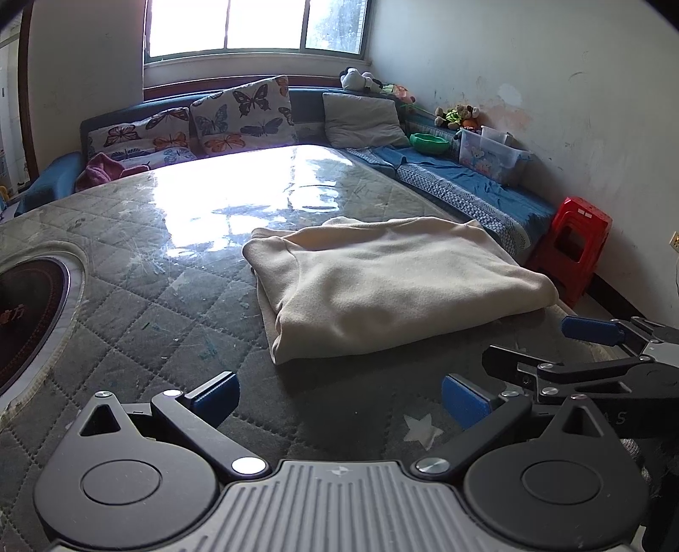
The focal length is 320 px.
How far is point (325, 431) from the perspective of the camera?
0.643 ft

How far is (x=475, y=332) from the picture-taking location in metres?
0.28

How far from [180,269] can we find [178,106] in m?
1.76

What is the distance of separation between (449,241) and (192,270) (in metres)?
0.30

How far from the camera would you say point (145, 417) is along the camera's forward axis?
3.25 inches

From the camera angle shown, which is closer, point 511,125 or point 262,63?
point 511,125

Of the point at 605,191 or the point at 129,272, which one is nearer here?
the point at 129,272

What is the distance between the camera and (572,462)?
2.01 inches

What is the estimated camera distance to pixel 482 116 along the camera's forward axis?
183.4cm

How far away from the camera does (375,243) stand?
1.115ft

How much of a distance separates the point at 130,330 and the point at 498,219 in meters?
1.51

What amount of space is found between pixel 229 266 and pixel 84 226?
0.29 metres

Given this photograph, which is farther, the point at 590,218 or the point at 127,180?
the point at 590,218

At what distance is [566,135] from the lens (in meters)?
1.38

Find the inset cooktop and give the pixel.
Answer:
(24,314)

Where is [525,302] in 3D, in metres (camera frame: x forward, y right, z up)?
(0.290, 0.189, -0.002)

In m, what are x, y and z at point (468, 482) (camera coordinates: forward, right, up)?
(0.054, 0.026, -0.037)

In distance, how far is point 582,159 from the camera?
1346 mm
